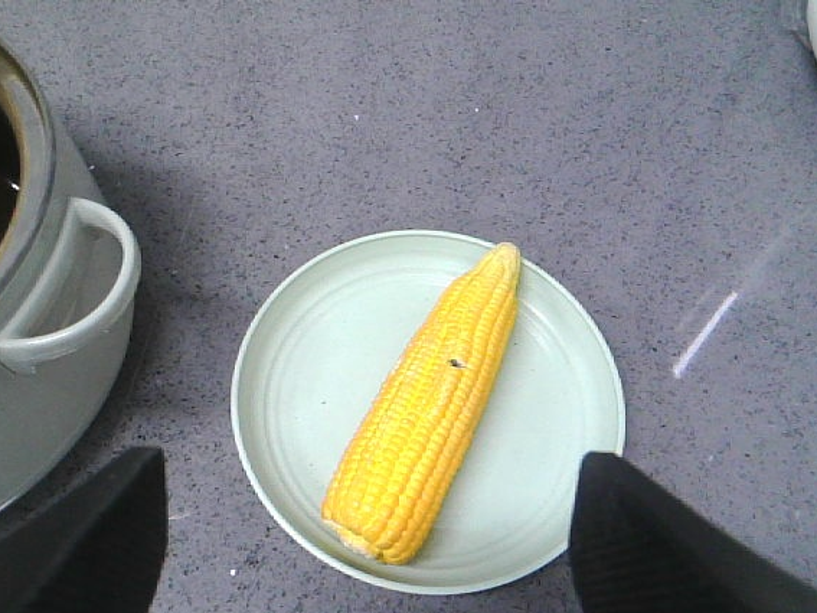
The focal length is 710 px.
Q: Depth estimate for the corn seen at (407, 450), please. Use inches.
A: roughly 12.5in
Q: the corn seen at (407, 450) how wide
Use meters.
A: roughly 0.047m
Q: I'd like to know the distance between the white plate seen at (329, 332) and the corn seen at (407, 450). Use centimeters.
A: roughly 9.9cm
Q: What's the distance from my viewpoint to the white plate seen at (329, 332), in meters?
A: roughly 0.393m
